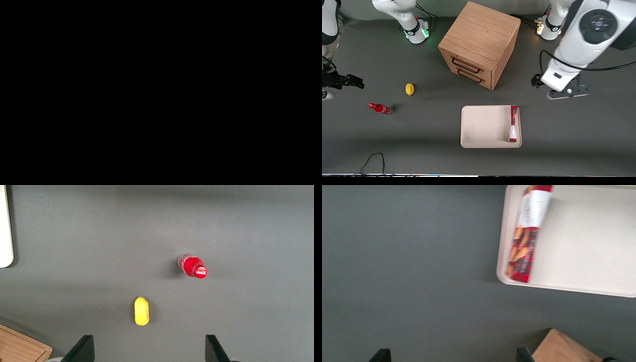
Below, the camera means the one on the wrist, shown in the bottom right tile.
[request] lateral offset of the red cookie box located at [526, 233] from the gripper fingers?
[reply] 5.6 inches right.
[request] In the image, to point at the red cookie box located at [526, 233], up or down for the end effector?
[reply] Up.
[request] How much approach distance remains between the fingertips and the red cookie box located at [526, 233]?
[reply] Approximately 12.8 inches.
